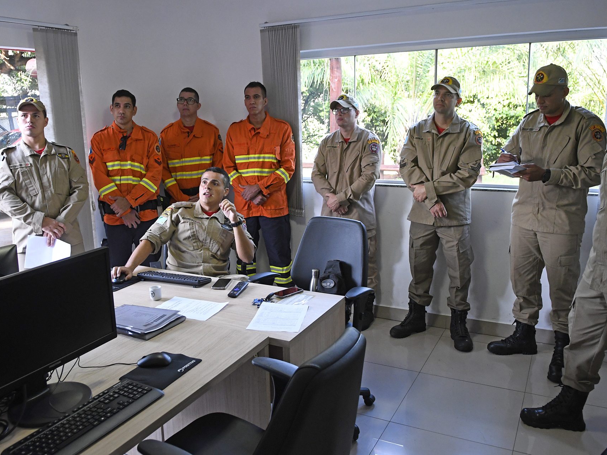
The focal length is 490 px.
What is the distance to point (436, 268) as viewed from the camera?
3.92 m

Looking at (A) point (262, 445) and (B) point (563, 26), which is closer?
(A) point (262, 445)

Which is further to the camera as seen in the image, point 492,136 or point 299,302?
point 492,136

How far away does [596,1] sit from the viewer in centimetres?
319

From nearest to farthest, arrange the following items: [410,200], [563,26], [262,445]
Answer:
[262,445] < [563,26] < [410,200]

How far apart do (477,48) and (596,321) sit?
7.36ft

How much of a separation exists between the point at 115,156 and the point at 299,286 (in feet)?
7.12

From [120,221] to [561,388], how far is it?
11.6ft

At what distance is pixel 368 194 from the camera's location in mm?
3958

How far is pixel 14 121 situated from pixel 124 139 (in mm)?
1001

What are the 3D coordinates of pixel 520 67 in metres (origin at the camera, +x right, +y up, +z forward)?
(1.60, 1.18, 3.58)

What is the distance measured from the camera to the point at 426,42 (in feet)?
12.4

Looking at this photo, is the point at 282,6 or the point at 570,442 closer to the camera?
the point at 570,442

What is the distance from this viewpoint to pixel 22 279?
54.7 inches

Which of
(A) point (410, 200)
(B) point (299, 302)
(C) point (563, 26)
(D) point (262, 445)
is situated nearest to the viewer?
(D) point (262, 445)

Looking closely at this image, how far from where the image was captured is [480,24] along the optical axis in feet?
11.4

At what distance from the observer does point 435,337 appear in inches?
147

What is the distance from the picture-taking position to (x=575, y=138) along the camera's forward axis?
3075 mm

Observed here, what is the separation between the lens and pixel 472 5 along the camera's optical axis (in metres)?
3.47

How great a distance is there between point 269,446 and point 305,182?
11.0 feet

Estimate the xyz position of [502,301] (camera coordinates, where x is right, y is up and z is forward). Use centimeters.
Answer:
(152, -57, 372)

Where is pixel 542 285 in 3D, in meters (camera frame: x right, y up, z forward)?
(1.75, -0.43, 3.56)

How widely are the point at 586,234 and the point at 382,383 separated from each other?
1771mm
